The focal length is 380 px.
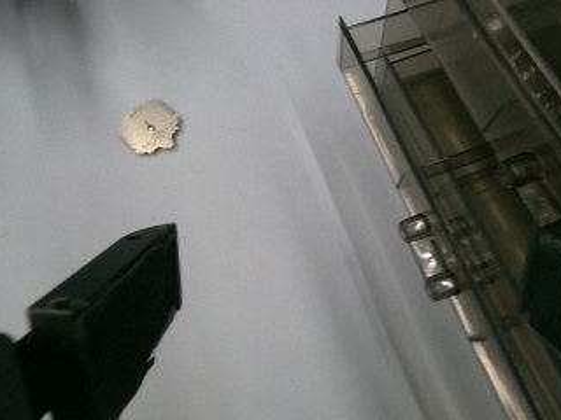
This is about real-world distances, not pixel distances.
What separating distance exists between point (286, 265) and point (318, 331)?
3.9 cm

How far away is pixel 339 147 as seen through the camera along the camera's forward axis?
0.227 m

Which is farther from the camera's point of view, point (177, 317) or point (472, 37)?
point (177, 317)

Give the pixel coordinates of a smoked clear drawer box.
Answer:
[553,112]

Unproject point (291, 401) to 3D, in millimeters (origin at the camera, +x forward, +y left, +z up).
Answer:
(185, -6, -94)

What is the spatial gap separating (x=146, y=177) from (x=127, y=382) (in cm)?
18.0

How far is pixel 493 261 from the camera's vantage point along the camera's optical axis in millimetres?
166

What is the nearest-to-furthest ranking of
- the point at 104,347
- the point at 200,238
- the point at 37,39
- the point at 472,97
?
the point at 104,347 < the point at 472,97 < the point at 200,238 < the point at 37,39

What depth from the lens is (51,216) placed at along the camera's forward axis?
9.32 inches

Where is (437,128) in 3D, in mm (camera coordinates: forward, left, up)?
(182, -78, 40)

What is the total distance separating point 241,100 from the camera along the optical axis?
9.72 inches

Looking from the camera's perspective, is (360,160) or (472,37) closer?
(472,37)

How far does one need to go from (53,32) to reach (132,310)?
29.2 cm

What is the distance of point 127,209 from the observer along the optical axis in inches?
9.12

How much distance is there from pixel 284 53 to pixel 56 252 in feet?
0.613

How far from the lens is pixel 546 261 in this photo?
0.249 feet

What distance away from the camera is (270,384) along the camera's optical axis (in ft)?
0.622

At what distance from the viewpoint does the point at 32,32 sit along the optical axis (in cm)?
28.9
